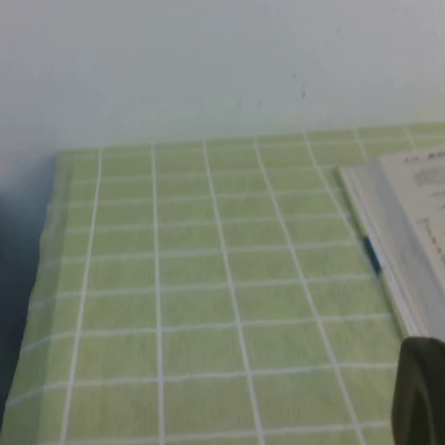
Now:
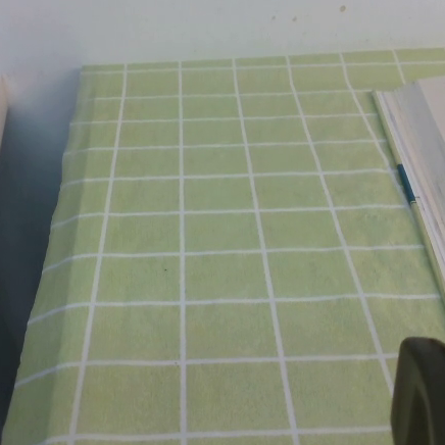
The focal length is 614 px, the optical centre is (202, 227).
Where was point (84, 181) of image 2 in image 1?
[61, 261]
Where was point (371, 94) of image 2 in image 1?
[335, 170]
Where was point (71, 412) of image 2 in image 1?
out of view
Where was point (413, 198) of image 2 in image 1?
[380, 268]
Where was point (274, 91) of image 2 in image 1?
[244, 170]
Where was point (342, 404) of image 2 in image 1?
out of view
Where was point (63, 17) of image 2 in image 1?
[41, 106]
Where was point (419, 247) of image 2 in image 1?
[389, 315]
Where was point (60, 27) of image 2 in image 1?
[38, 115]
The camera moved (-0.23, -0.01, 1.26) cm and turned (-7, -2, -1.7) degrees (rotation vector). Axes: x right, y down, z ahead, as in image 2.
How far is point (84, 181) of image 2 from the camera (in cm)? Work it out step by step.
Match in image 1: (61, 261)
Lens distortion: small
Corrected for the turn = (61, 261) rotated by (7, 2, 1.7) degrees = (83, 182)
Disparity in x = 83 - 84 = -1 px, too small to triangulate
Estimated depth ≈ 44.7 cm
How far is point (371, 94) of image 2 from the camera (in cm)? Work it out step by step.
Match in image 1: (335, 170)
Lens distortion: small
Corrected for the turn = (335, 170) rotated by (7, 2, 1.7) degrees = (363, 97)
Disparity in x = 363 - 371 = -8 px, too small to triangulate
Estimated depth ≈ 52.9 cm
